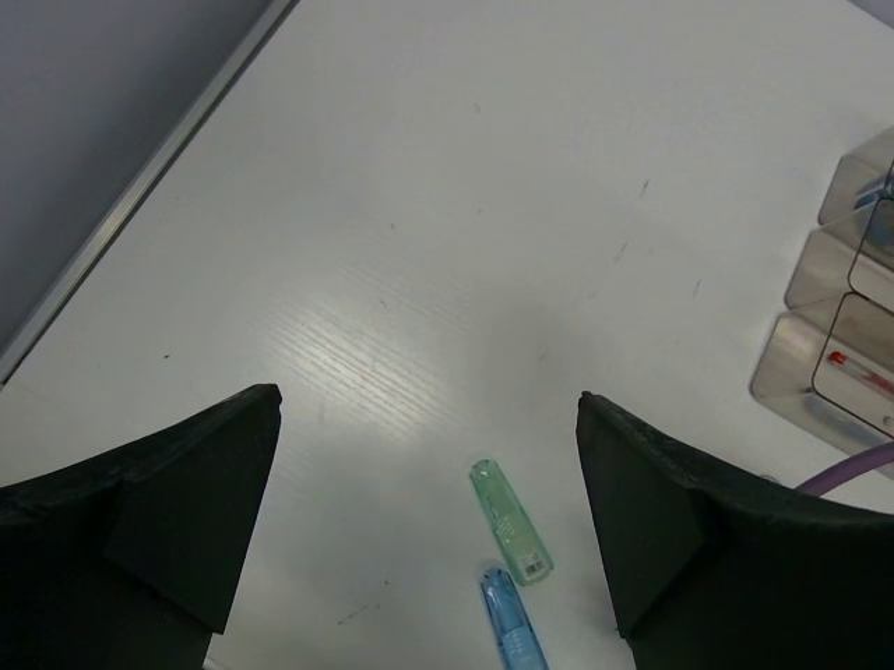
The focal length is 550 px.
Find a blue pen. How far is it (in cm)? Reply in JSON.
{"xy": [517, 641], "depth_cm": 34.3}
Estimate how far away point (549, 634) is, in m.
0.358
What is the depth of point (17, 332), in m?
0.356
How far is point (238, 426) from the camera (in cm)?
12.2
